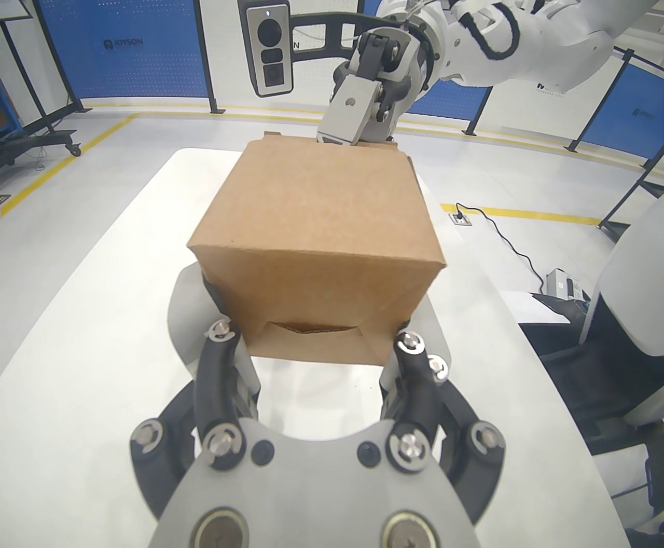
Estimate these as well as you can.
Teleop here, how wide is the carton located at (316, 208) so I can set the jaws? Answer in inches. Approx. 3.2 in
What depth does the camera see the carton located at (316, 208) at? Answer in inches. Approx. 3.5 in
